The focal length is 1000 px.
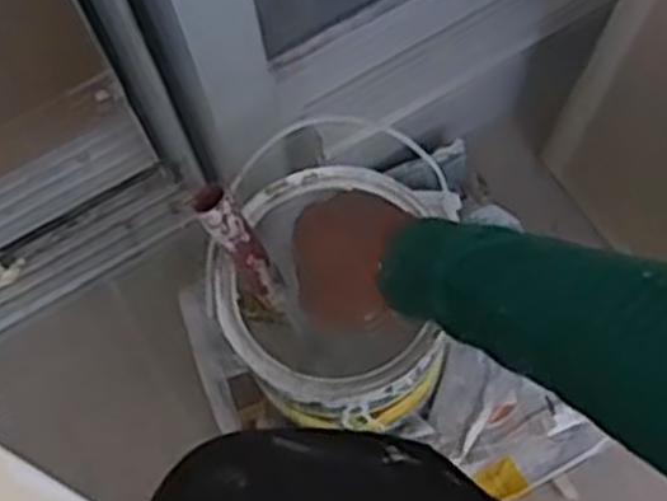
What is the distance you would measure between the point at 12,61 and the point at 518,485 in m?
0.647

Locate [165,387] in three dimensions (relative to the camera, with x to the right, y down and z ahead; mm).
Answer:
(-149, 121, 899)

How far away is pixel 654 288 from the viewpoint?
0.458m

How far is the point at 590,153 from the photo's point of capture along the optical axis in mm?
888

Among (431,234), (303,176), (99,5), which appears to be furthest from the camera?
(303,176)

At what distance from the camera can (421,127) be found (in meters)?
0.921

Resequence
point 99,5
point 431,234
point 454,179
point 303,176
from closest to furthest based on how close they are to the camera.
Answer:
1. point 431,234
2. point 99,5
3. point 303,176
4. point 454,179

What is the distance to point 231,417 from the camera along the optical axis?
2.883ft

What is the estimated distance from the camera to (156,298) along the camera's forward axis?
0.916m

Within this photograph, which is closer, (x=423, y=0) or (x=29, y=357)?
(x=423, y=0)

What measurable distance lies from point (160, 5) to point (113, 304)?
379 mm

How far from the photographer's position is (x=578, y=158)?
895mm

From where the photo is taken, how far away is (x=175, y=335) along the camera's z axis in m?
0.908

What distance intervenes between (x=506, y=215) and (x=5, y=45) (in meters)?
0.536

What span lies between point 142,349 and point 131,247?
0.316 ft

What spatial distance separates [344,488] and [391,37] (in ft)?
1.485

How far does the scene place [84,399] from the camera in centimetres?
89.9

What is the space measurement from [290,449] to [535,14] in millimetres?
526

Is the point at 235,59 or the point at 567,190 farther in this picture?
the point at 567,190

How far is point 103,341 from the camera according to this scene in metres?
0.914

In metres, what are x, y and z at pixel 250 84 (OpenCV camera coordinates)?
(-0.060, -0.121, 0.730)

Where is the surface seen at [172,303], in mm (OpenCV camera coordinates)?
(-146, 48, 914)
